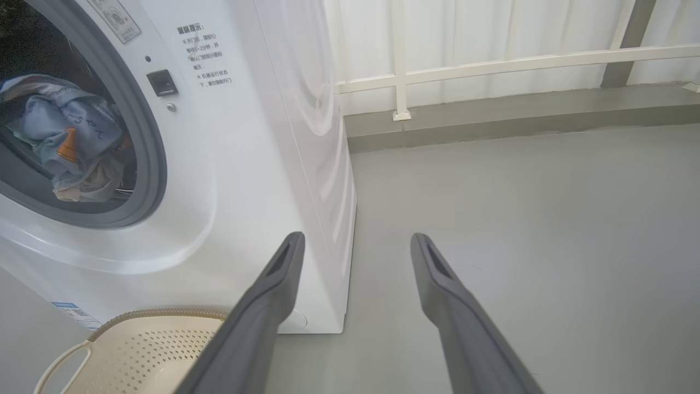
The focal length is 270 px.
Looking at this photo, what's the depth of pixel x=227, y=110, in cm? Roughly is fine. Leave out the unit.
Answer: 24
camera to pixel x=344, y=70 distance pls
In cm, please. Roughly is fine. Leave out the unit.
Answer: 101
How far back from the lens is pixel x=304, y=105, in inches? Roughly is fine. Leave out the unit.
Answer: 14
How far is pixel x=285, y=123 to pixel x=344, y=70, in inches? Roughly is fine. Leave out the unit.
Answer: 33
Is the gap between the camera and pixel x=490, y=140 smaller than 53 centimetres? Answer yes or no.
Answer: no
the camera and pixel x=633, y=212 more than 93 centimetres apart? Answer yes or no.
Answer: no
